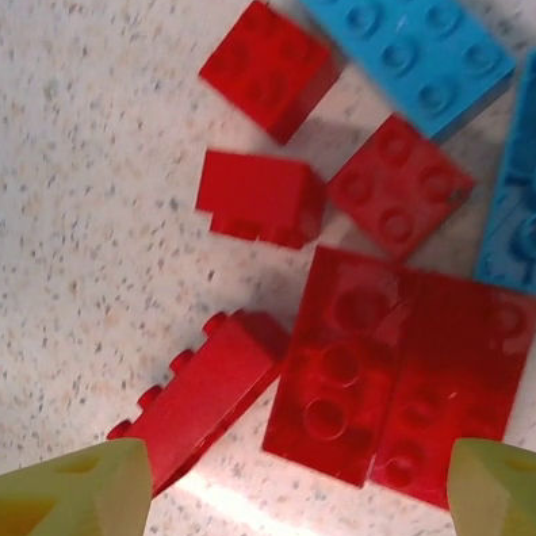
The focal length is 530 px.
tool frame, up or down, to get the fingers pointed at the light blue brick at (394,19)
up
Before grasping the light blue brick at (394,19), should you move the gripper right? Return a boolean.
True
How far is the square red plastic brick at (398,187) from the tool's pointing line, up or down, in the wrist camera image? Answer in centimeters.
2.6 up
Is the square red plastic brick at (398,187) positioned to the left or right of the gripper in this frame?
right
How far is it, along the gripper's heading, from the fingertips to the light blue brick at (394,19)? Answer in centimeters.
10.2
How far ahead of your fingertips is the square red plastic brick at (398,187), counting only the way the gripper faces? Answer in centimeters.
7.9
